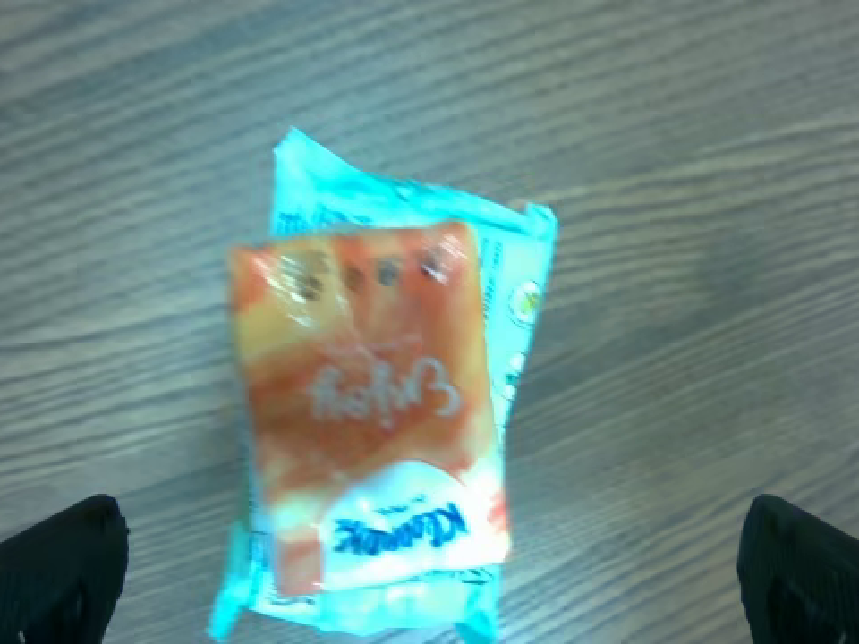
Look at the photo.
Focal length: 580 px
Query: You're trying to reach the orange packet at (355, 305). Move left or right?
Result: Left for the orange packet at (355, 305).
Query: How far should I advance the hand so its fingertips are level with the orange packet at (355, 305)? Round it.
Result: Around 0.04 m forward.
